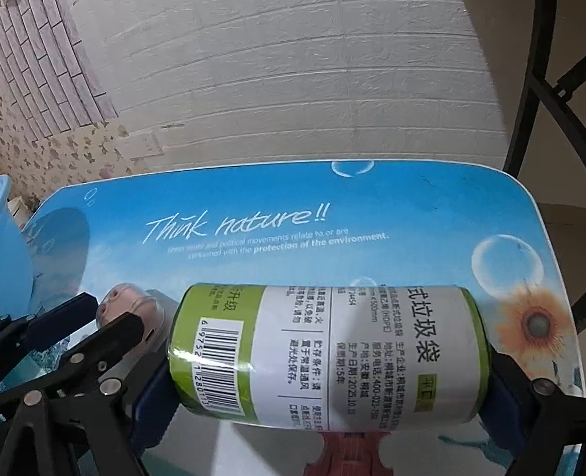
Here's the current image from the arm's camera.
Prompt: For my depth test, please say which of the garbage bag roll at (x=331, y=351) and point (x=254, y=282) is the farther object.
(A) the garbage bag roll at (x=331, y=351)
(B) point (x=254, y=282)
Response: (B) point (x=254, y=282)

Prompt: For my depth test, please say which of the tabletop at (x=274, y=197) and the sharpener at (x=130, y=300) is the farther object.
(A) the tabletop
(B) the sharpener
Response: (A) the tabletop

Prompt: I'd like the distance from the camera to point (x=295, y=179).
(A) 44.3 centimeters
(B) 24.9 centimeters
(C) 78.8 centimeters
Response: (B) 24.9 centimeters

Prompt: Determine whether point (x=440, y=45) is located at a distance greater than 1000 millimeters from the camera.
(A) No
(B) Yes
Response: (A) No

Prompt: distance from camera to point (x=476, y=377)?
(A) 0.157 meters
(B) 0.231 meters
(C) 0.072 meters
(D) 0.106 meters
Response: (C) 0.072 meters

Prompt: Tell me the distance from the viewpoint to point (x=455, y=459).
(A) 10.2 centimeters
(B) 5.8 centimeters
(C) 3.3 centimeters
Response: (A) 10.2 centimeters

